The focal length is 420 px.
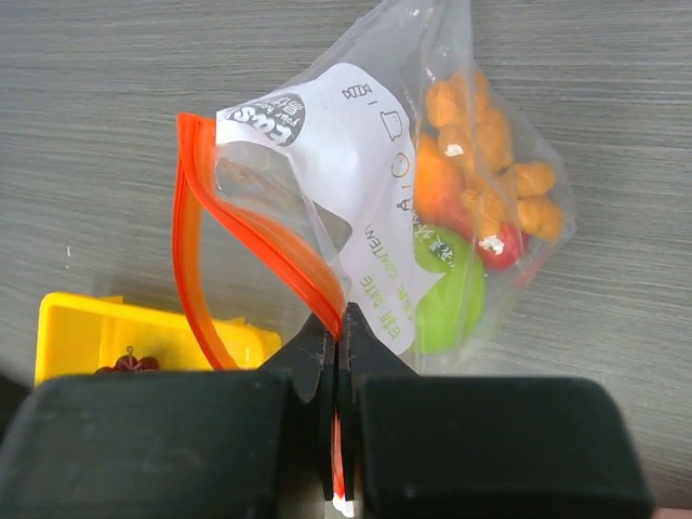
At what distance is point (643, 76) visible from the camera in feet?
0.967

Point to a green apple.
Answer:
(454, 297)

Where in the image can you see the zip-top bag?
(431, 162)

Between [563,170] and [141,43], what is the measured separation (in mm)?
428

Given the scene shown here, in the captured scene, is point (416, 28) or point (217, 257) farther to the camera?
point (217, 257)

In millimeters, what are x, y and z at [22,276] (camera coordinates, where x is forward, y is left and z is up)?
(501, 389, -21)

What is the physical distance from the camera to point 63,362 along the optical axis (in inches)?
16.70

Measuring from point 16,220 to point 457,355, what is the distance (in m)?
0.527

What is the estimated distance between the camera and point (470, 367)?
335 millimetres

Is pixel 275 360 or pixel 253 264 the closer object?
pixel 275 360

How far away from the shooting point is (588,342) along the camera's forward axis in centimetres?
30.9

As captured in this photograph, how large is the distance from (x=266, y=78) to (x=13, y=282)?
0.399 meters

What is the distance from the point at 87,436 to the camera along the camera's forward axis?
3.2 cm

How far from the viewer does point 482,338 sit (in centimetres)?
32.3

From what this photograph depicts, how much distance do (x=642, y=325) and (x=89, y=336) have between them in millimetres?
506

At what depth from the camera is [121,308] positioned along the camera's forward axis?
0.373 meters

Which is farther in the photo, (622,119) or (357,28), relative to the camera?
(357,28)

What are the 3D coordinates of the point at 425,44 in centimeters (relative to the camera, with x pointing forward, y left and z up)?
(33.2, -6.1, 16.9)

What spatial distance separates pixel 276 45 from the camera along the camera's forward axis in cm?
38.8
